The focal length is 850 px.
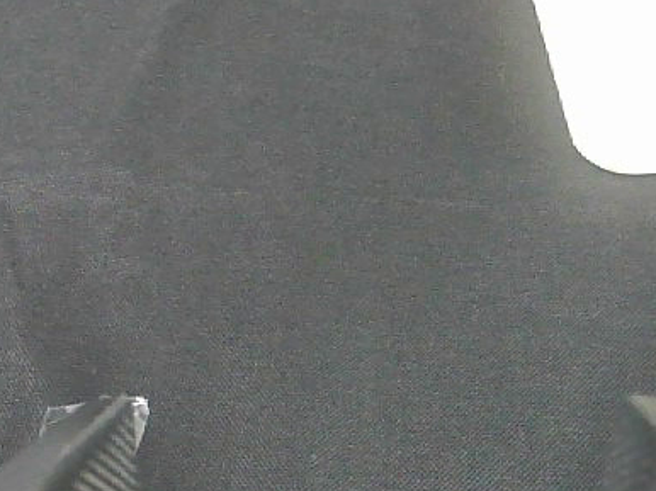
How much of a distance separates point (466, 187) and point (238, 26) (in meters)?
0.21

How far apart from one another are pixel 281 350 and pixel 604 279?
0.548ft

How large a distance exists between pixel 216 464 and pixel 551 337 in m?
0.17

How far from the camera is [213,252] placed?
1.494ft

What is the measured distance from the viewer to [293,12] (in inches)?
22.84

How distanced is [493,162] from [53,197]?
0.25 metres

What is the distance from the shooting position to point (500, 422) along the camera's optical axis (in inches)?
15.11

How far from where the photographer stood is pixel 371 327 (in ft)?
1.38

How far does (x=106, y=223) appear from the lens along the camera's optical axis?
18.58 inches

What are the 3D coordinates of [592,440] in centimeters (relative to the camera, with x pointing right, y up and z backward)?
(11.8, -8.7, -37.5)

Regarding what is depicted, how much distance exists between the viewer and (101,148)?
0.51 metres

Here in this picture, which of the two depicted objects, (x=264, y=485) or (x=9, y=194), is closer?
(x=264, y=485)

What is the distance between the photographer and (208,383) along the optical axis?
407 millimetres

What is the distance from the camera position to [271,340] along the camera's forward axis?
41.9 centimetres

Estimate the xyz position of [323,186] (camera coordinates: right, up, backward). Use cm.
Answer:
(-0.2, 3.4, -48.0)

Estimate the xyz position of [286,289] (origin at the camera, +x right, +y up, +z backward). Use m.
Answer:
(-0.021, -0.023, -0.438)

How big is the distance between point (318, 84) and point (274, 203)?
0.10 m

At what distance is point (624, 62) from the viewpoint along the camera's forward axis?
0.52 m

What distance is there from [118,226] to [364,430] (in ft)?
0.60
